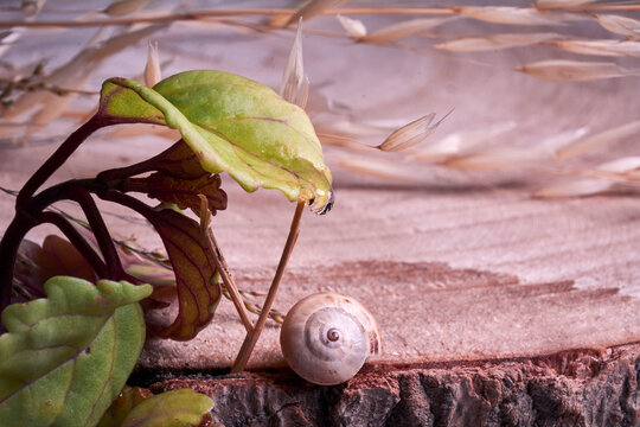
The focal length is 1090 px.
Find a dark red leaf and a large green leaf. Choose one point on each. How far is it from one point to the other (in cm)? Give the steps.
Dark red leaf: at (184, 267), depth: about 16.6 cm
Large green leaf: at (231, 129), depth: about 14.6 cm
Difference across the image: about 2.1 cm
Depth difference = 16.6 - 14.6 = 2.0 cm
Total distance = sqrt(difference across the image^2 + depth difference^2) = sqrt(2.1^2 + 2.0^2) = 2.9 cm
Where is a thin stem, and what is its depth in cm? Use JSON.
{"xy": [270, 294], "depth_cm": 16.9}
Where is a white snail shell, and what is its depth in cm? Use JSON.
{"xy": [328, 338], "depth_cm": 17.1}
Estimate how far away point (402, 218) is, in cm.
24.8
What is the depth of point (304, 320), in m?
0.174
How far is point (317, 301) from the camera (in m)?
0.176
